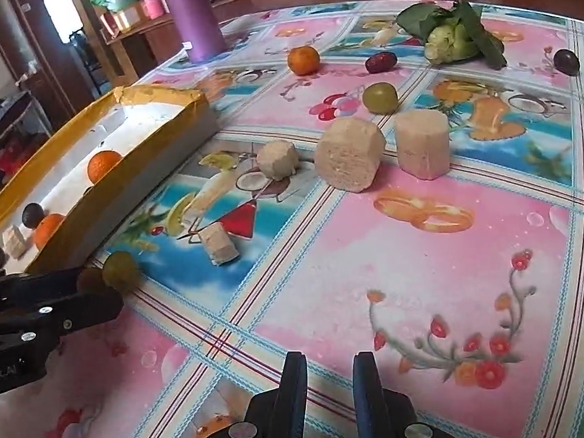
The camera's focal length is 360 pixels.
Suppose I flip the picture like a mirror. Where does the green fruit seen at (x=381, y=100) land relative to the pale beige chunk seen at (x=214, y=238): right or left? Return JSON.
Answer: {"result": "left"}
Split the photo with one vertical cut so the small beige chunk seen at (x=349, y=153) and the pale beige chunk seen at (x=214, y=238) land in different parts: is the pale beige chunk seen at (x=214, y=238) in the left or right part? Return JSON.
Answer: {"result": "left"}
